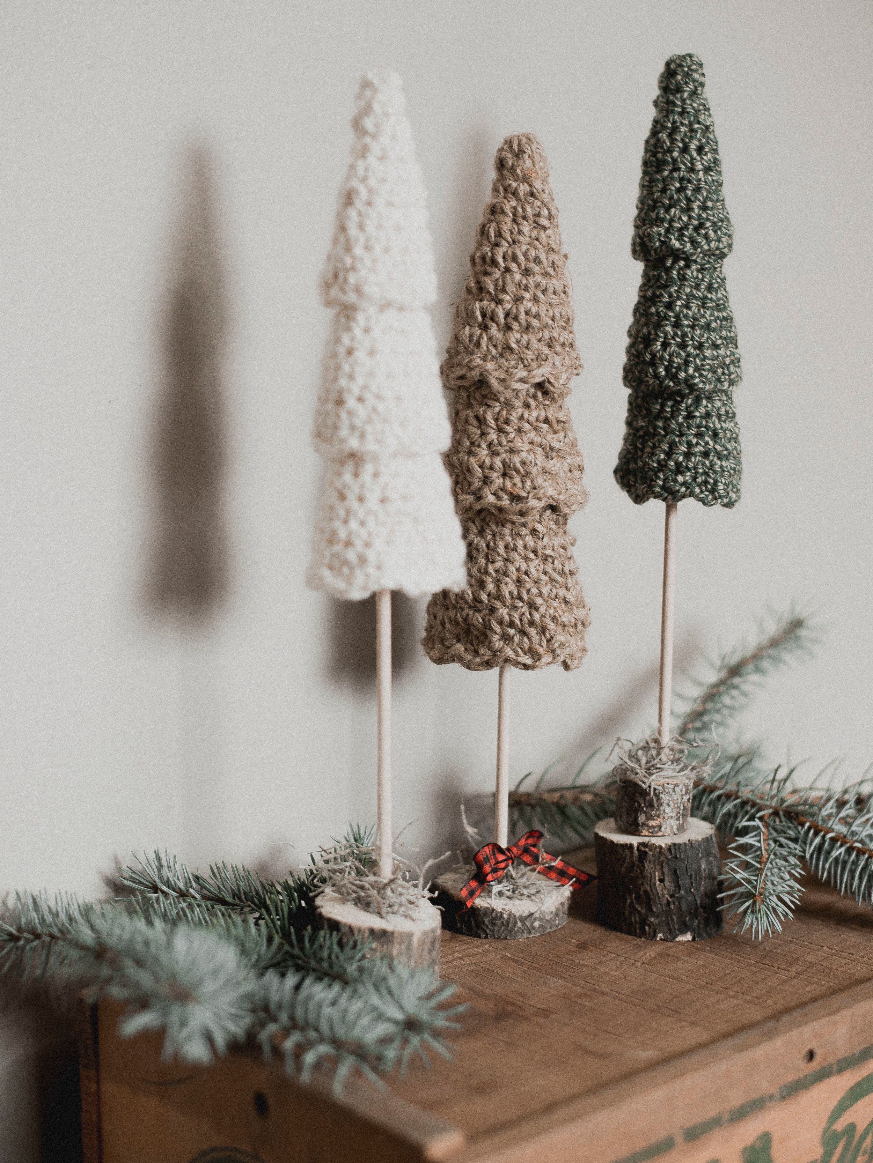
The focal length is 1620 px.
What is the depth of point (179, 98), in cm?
66.2
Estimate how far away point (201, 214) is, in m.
0.673
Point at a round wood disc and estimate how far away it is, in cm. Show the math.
Pixel: (500, 910)
Endpoints: (438, 906), (566, 914)
Size in pixels = sqrt((566 - 438)^2 + (914 - 906)^2) = 128 px
True size ≈ 5.5 cm
Depth = focal length * true size / size in pixels = 1620 * 5.5 / 128 = 69.6 cm
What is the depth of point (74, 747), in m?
0.659
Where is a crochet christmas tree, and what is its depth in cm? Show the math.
Pixel: (672, 472)
Endpoints: (658, 933), (692, 60)
Size in pixels = sqrt((692 - 658)^2 + (933 - 60)^2) = 874 px
True size ≈ 37.1 cm
Depth = focal length * true size / size in pixels = 1620 * 37.1 / 874 = 68.8 cm
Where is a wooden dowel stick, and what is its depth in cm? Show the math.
Pixel: (383, 729)
Endpoints: (383, 590), (385, 876)
Size in pixels = sqrt((385 - 383)^2 + (876 - 590)^2) = 286 px
True size ≈ 11.2 cm
Depth = focal length * true size / size in pixels = 1620 * 11.2 / 286 = 63.4 cm
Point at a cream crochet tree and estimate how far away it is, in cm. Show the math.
Pixel: (384, 392)
Endpoints: (373, 72), (384, 875)
Size in pixels = sqrt((384 - 373)^2 + (875 - 72)^2) = 803 px
True size ≈ 29.9 cm
Depth = focal length * true size / size in pixels = 1620 * 29.9 / 803 = 60.3 cm
